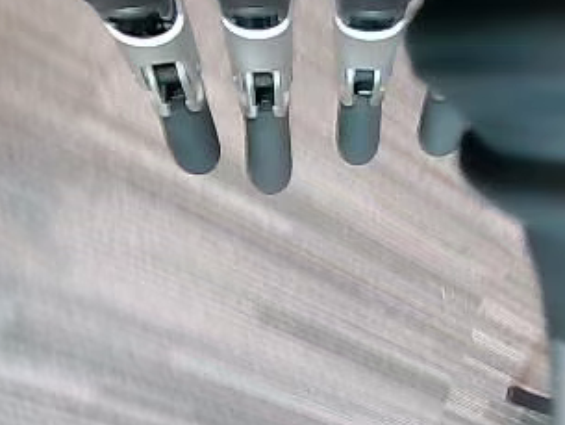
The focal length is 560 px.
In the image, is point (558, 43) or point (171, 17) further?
point (171, 17)

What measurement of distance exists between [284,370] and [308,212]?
7.17 inches

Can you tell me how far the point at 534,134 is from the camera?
0.188 ft

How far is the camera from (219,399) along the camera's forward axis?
1.959 feet

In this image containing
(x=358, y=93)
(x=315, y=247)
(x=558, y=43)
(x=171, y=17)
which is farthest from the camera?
(x=315, y=247)

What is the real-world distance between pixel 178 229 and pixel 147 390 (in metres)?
0.168

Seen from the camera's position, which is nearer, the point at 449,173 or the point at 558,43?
the point at 558,43

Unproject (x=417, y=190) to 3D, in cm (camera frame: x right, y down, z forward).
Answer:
(17.0, -2.7, 69.6)

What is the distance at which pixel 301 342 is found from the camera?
2.082ft

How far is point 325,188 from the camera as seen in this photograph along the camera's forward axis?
645 mm

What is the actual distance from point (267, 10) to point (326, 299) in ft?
1.794

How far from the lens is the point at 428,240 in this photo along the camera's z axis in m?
0.704

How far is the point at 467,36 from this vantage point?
5.7 centimetres

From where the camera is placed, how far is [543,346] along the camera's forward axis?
79.2 cm

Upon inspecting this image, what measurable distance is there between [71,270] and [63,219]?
0.048 meters

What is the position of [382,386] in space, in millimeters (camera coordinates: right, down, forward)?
(126, 218, 679)

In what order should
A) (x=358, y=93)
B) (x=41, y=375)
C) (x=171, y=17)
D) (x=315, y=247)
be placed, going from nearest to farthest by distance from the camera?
(x=171, y=17)
(x=358, y=93)
(x=41, y=375)
(x=315, y=247)

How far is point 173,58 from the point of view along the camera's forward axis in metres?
0.140

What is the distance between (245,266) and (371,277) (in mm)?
163

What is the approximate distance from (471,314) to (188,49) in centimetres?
68.0

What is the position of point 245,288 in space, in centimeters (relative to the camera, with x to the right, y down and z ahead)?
(-4.0, 8.3, 60.7)

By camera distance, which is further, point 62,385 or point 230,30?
point 62,385

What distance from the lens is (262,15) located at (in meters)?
0.130
